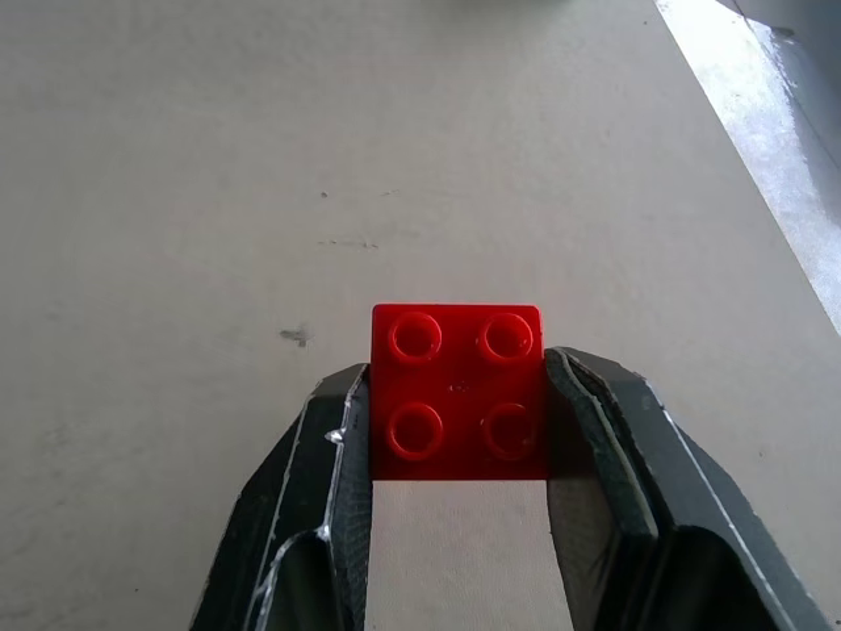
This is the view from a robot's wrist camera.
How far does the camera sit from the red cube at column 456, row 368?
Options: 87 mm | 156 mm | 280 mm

87 mm

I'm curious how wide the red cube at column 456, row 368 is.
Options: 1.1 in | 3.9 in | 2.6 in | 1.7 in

1.1 in

